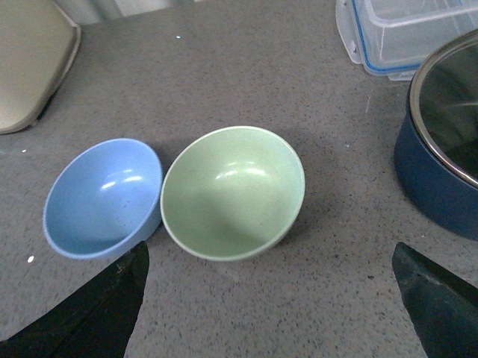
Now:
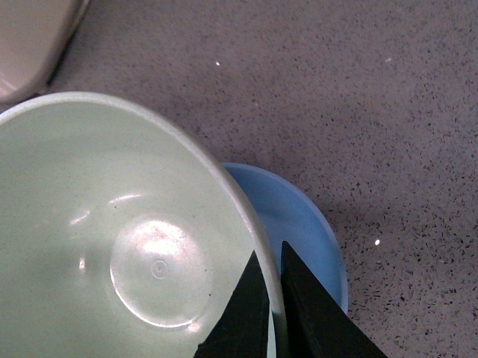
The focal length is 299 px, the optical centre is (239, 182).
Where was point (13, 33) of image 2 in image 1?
[21, 88]
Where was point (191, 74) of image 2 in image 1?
[120, 105]
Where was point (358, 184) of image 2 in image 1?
hidden
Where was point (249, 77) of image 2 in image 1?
[150, 103]
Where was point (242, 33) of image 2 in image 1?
[150, 81]
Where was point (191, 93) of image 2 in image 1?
[118, 115]
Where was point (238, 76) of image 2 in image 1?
[144, 104]
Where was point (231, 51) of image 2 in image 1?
[142, 91]
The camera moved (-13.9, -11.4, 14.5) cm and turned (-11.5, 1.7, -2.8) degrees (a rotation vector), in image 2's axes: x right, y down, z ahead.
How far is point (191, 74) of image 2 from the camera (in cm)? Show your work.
Same point in image 1: (120, 105)
Lens distortion: small
With the camera's turn undone = (120, 105) rotated by (11.5, -1.7, 2.8) degrees = (105, 28)
Parallax in x = 105 - 191 = -86 px
Pixels from centre = 105 - 239 = -134 px
Depth = (focal length * move right - pixels from centre * move ahead) / parallax = (299 * (-13.9) - (-134) * 14.5) / (-86) = (-4156.1 - (-1943)) / (-86) = -2213.1 / (-86) = 25.7 cm
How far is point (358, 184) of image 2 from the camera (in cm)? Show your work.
Same point in image 1: hidden, so can't triangulate
Estimated depth ~ 19.8 cm
